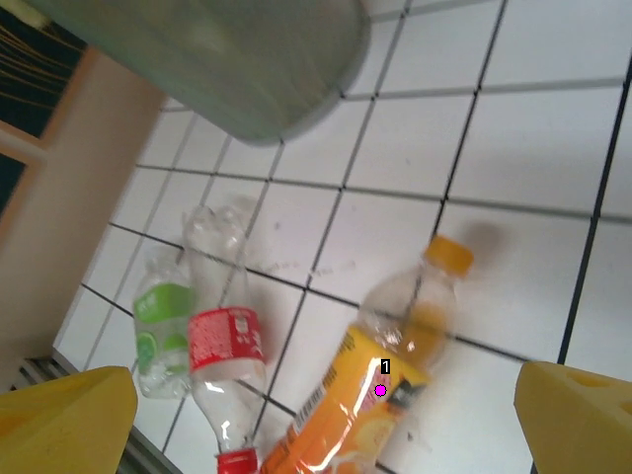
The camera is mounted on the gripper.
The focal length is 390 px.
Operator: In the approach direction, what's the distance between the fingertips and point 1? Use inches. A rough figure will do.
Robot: 4 inches
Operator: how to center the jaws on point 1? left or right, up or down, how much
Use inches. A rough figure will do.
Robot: right 1 inch; down 4 inches
